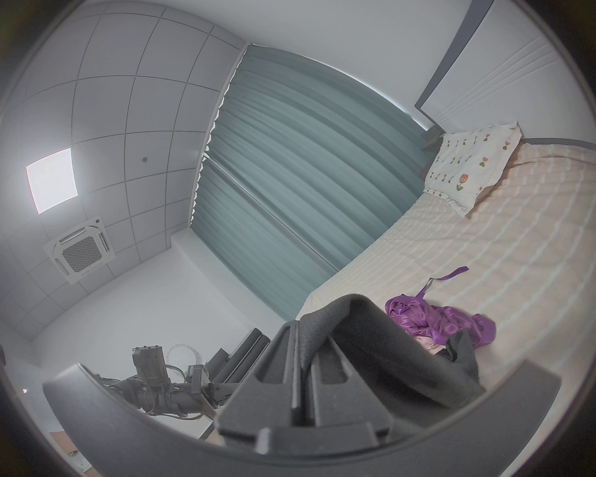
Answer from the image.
From the viewpoint of this photo, pixel (300, 256) is 2.09 metres away.
In this image, the depth of pixel (372, 207) is roughly 1.47 metres.
In this image, pixel (267, 178) is behind pixel (404, 128) by roughly 0.75 metres.
Ranking pixel (326, 129) and pixel (223, 257) by depth, the farther comes out as pixel (223, 257).
Pixel (216, 114) sits 1.72 metres from the camera.
Measured point to point, pixel (372, 207) and pixel (404, 128) are 0.80 metres apart.
A straight line from pixel (326, 129) to pixel (267, 178) would be 0.86 metres long.
